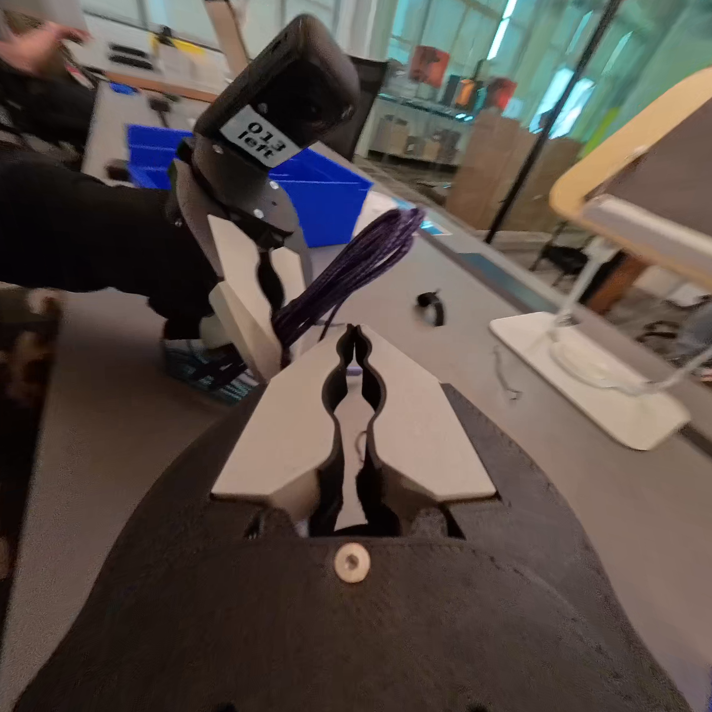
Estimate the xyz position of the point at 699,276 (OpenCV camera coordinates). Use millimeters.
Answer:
(313, -72, 272)

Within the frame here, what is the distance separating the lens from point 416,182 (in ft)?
14.30

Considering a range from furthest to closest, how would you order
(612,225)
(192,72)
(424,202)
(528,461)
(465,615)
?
(424,202) > (192,72) > (612,225) > (528,461) > (465,615)

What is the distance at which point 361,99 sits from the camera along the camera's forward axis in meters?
1.38

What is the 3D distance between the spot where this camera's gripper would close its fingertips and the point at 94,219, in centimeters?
19.3

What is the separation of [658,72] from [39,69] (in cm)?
580.9

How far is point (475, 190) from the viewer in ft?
10.41

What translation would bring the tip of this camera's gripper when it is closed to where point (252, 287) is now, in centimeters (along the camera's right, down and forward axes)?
(-5.5, -2.1, 0.6)

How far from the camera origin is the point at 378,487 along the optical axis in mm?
75

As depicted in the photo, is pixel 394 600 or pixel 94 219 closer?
pixel 394 600

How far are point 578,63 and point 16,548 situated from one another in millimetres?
2207

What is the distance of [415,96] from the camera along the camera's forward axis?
14.660ft

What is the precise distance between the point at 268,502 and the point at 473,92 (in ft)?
20.72

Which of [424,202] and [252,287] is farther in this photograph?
[424,202]

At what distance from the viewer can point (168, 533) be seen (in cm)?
5.7

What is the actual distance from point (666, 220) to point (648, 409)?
219 mm

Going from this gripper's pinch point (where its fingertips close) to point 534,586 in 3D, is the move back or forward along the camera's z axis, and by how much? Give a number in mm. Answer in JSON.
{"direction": "back", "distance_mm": 105}

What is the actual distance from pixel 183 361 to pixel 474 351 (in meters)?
0.33

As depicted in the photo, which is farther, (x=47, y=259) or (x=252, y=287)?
(x=47, y=259)

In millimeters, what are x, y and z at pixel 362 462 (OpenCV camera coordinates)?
(5, 84, 235)

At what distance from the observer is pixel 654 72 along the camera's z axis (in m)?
3.54

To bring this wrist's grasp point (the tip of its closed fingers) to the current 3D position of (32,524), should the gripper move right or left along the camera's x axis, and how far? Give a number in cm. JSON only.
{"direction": "left", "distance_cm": 17.7}

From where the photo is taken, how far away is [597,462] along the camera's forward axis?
29.1 cm

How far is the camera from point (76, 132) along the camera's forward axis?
154.1cm

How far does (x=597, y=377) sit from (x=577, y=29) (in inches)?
247.93

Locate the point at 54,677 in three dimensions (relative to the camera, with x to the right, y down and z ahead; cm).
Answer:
(-4.1, 4.4, 4.1)

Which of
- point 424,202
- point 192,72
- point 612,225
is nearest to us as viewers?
point 612,225
